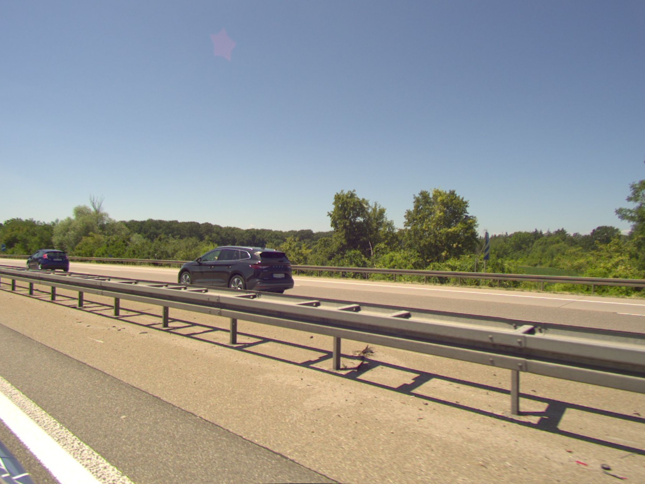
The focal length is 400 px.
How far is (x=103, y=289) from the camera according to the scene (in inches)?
324

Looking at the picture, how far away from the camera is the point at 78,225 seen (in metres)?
67.9

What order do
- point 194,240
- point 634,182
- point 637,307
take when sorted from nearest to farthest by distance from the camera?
1. point 637,307
2. point 634,182
3. point 194,240

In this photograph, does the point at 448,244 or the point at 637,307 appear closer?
the point at 637,307

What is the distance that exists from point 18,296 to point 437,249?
78.7 ft

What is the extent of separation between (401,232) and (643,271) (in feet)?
47.5

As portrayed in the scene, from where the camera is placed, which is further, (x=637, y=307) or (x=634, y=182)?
(x=634, y=182)

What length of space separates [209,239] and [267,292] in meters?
35.3

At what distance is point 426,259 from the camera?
29.8 m

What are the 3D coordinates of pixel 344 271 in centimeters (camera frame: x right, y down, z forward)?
(58, 74, 1044)

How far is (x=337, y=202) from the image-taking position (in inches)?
1314

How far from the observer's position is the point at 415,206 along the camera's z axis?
31.1 meters

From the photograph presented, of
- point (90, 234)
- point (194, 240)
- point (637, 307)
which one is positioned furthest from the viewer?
point (90, 234)

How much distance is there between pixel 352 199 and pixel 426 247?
24.6 feet

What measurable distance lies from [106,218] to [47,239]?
436 inches

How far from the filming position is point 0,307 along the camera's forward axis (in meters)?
9.88

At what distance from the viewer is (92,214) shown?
239ft

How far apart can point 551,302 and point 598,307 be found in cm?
148

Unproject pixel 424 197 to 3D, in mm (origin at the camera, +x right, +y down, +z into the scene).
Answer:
(7523, -3215, 30015)

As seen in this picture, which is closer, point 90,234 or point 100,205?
point 90,234

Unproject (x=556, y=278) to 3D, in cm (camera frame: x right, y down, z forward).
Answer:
(1090, 165, 1923)

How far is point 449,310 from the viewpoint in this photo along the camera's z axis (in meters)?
10.9

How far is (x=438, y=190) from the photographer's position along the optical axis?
3050 centimetres
